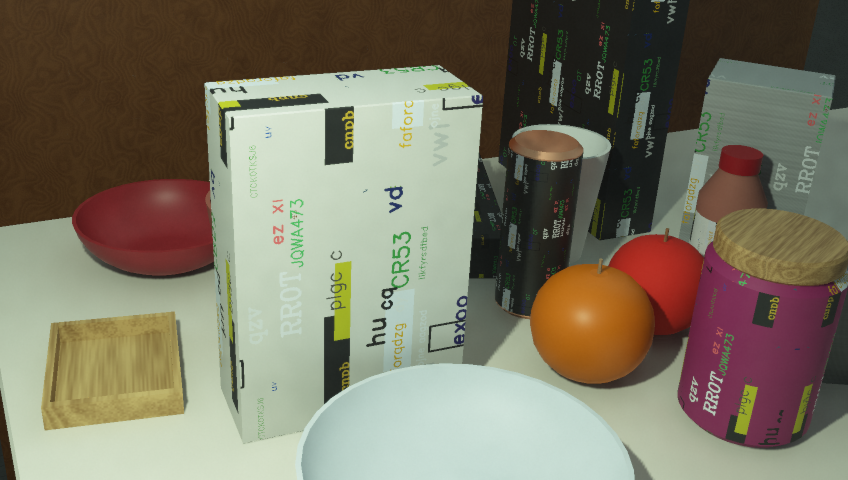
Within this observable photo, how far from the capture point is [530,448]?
1.891ft

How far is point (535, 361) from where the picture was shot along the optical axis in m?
0.68

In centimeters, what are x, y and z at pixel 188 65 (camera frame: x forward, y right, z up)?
(108.8, -26.2, 19.4)

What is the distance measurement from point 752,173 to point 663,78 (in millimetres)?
131

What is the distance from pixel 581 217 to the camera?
0.79m

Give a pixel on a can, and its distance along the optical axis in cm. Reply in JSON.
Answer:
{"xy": [536, 215], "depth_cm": 69.0}

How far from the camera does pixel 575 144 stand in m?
0.69

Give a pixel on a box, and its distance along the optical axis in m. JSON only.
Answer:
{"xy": [337, 233], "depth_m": 0.548}

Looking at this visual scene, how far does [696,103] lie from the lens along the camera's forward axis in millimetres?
1451

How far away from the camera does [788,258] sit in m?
0.55

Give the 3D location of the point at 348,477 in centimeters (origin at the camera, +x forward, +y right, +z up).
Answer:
(54.5, -4.2, -13.2)

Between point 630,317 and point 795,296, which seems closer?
point 795,296

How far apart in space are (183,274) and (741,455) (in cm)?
43.2

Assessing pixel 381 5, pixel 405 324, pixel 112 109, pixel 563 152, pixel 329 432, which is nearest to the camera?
pixel 329 432

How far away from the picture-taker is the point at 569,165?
0.68 m

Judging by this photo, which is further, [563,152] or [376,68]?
[376,68]

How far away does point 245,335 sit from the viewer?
0.55 m

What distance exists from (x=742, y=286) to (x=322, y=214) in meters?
0.24

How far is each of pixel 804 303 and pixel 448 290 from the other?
8.08 inches
